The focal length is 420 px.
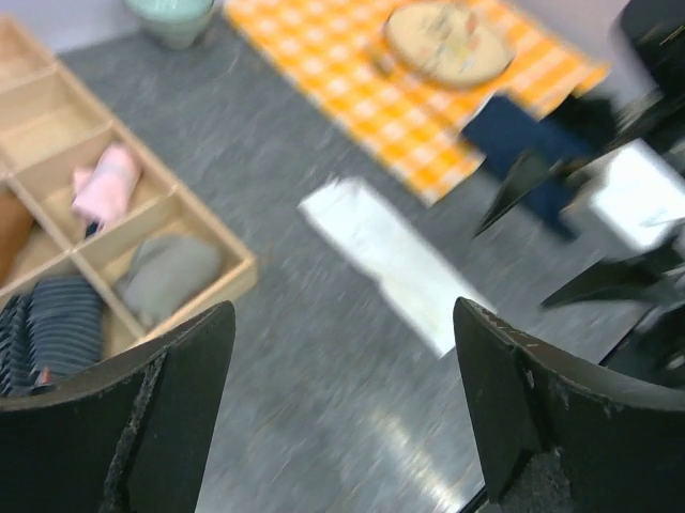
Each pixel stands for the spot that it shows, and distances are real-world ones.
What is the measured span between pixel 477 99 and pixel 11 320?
23.92 inches

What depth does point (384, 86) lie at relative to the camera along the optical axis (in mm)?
592

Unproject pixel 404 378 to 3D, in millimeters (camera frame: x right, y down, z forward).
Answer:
(53, 117, 405)

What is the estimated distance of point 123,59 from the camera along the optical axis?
0.550m

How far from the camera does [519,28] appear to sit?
718 millimetres

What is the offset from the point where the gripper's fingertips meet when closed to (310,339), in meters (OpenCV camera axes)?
(-0.035, 0.061, 0.260)

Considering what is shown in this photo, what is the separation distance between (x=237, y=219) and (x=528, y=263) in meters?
0.338

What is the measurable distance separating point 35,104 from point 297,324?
389 mm

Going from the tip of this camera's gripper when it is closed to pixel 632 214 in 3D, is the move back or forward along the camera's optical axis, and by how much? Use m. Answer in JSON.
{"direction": "forward", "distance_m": 0.058}

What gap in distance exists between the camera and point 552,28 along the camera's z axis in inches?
28.95

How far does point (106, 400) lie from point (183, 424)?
0.118ft

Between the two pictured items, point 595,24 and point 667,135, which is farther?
point 595,24

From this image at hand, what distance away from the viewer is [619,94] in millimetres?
693

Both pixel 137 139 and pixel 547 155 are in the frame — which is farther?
pixel 547 155

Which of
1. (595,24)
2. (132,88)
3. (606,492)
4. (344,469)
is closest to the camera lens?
(606,492)

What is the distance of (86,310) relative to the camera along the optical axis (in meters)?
0.349

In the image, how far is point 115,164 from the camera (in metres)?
0.423

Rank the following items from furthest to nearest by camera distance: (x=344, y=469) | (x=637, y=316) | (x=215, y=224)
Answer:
(x=637, y=316), (x=215, y=224), (x=344, y=469)

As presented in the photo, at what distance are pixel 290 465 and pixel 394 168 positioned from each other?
1.141 ft

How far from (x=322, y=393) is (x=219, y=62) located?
0.463 metres

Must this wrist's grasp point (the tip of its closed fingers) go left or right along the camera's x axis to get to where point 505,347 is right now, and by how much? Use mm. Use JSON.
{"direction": "right", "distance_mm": 39}

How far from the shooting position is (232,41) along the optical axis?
59.7cm

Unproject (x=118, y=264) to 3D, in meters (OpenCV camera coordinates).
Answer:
(-0.228, 0.006, 0.412)

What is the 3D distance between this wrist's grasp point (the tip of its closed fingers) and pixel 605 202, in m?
0.150

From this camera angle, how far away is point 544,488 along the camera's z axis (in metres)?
0.081

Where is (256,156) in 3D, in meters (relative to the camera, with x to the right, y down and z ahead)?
(-0.112, -0.123, 0.506)

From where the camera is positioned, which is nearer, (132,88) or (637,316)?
(637,316)
